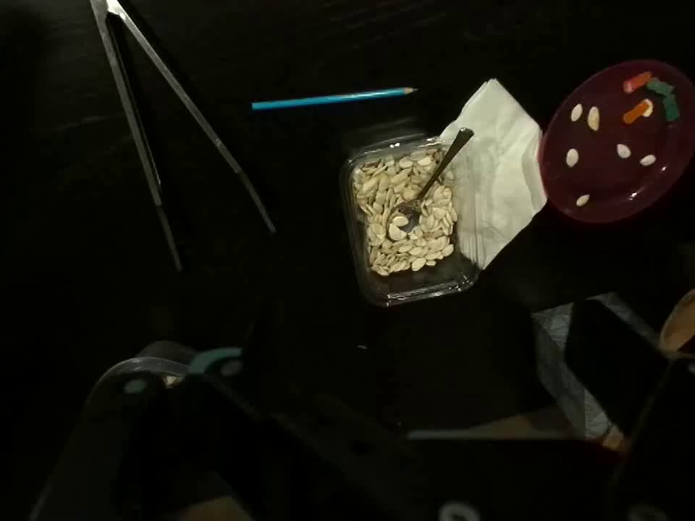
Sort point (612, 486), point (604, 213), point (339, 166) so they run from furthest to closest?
point (604, 213)
point (339, 166)
point (612, 486)

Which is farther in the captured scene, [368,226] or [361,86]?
[368,226]

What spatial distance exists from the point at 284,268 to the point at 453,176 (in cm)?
22.5

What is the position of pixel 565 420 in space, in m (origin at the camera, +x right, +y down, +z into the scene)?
(0.316, 0.234, 0.790)

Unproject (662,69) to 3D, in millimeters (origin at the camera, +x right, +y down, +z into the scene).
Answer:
(332, -202, 580)

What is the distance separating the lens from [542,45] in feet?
1.861

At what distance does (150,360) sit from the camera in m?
0.588

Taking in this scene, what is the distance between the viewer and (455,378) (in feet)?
2.523

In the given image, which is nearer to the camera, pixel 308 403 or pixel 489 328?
pixel 308 403

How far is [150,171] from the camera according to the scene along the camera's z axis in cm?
55.6

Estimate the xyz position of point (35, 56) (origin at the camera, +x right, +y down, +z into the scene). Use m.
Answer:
(-0.298, -0.195, 0.495)

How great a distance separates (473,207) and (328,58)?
0.232 m

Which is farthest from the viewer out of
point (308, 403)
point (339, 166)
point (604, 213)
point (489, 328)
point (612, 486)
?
point (489, 328)

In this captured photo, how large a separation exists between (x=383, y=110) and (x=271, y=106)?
0.119m

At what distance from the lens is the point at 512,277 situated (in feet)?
2.294

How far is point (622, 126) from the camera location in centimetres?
61.9

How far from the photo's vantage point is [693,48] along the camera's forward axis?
23.39 inches

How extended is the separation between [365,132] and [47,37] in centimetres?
32.3

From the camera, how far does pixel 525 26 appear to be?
0.555 meters

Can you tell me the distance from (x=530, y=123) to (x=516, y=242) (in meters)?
0.149

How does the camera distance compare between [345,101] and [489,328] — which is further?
[489,328]

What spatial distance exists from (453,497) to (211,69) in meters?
0.527

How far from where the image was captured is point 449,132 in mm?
590
